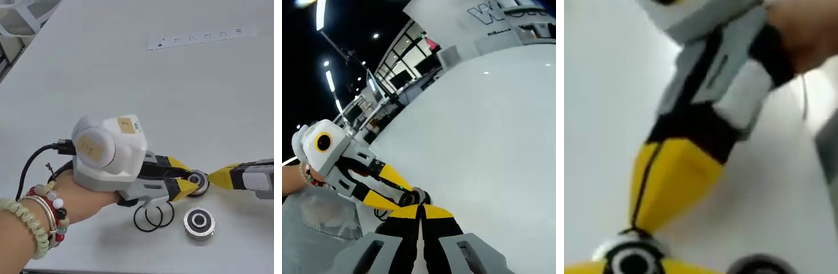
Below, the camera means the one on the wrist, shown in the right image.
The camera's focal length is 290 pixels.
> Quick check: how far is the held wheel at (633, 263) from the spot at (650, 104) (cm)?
~17.7 cm
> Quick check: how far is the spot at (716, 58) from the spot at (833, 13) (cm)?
~11.2 cm
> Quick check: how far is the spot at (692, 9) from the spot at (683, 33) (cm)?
~2.6 cm
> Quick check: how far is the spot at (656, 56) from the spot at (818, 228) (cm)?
~29.8 cm
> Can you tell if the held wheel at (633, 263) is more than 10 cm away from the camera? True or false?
true
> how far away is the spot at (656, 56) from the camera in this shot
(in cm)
~38.2 cm
